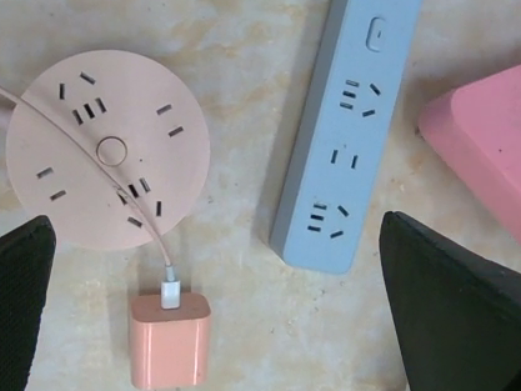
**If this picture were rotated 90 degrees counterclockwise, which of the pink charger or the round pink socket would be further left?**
the round pink socket

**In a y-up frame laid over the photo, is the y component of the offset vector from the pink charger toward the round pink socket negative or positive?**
positive

